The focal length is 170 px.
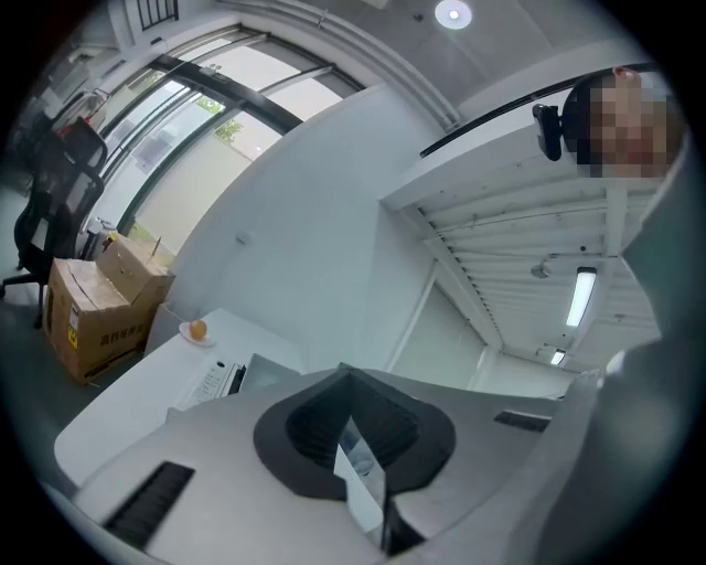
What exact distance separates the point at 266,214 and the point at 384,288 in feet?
4.393

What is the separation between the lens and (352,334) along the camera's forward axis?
1616 mm

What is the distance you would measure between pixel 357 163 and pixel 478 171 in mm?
1199

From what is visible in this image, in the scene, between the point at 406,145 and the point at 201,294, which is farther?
the point at 406,145

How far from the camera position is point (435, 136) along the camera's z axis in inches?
88.57

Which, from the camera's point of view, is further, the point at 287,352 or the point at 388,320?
the point at 388,320

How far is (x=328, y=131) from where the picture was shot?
1.413 meters

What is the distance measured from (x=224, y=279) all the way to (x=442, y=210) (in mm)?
2229

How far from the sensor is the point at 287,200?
4.232 feet

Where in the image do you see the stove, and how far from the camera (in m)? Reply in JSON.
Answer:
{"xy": [226, 381], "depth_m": 0.320}

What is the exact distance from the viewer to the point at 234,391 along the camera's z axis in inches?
12.02

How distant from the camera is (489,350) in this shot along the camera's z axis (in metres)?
3.823

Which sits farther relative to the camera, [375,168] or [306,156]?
[375,168]

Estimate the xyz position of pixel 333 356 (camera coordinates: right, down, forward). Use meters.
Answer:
(-0.195, 0.724, 1.531)

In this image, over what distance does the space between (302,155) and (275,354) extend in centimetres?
168.6

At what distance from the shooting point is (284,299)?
51.68 inches

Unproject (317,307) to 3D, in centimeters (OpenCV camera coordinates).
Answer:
(-32.4, 22.0, 144.4)

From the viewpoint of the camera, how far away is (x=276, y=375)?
441 millimetres
